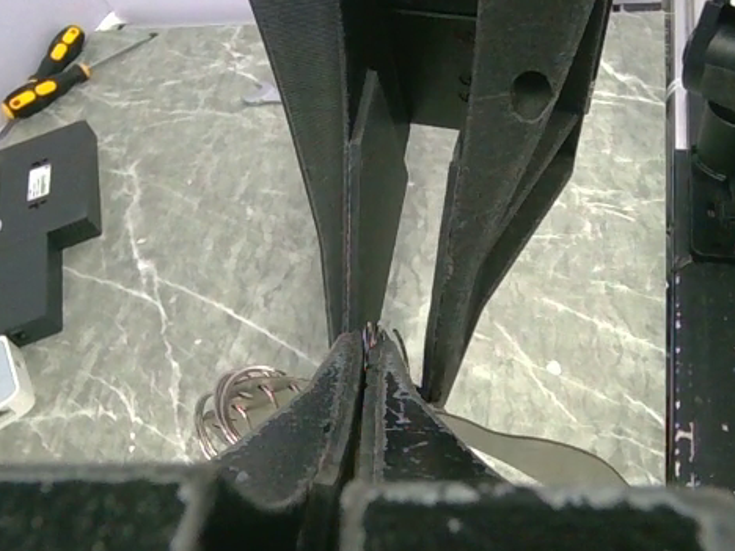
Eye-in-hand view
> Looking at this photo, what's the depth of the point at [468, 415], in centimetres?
The distance between the lens and the point at [468, 415] is 45.4 centimetres.
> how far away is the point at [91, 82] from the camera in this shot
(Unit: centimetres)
The distance from the camera to the point at [91, 82] is 81.5 centimetres.
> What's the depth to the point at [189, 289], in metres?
The camera is separated from the point at [189, 289] by 0.579 metres.
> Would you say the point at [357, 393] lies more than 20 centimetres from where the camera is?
nope
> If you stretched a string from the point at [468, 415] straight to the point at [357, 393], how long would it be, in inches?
Straight-line distance, the point at [468, 415] to the point at [357, 393]: 14.2 inches.
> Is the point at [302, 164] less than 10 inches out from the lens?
yep
